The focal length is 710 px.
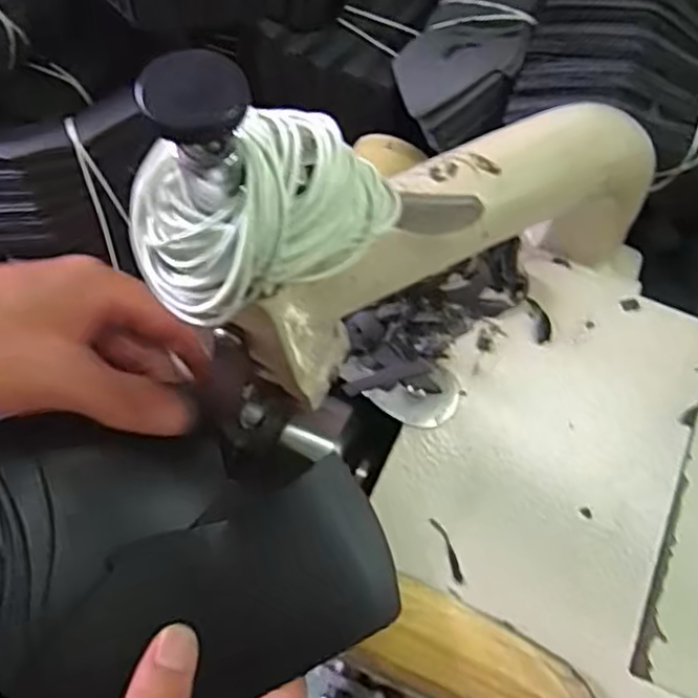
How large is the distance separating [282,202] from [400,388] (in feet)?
0.61

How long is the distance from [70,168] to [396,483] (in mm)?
287

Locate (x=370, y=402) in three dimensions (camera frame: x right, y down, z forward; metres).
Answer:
(0.012, 0.026, 0.356)

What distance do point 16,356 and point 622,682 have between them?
0.905ft

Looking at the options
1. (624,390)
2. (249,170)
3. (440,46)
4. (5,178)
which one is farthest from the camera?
(5,178)

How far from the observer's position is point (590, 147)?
0.923 feet

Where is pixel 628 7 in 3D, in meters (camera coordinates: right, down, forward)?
(0.145, -0.178, 0.345)

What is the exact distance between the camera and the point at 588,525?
0.33 meters

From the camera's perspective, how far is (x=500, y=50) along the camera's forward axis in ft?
1.23

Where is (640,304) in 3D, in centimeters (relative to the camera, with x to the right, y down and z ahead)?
(15.7, -2.4, 36.9)

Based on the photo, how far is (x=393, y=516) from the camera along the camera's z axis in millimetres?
334

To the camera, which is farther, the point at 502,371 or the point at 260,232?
the point at 502,371

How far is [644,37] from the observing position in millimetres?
342

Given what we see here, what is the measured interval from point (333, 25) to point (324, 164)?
30.0 cm

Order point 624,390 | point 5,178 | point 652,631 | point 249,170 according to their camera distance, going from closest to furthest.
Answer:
point 249,170
point 652,631
point 624,390
point 5,178

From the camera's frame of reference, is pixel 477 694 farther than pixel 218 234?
Yes

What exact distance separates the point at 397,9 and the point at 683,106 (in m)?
0.19

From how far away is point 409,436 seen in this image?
1.143ft

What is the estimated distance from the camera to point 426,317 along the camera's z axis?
1.206 ft

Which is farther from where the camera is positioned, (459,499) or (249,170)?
(459,499)

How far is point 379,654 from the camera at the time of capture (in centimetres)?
32.3

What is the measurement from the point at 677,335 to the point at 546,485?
0.11 meters

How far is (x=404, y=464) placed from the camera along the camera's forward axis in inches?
13.50
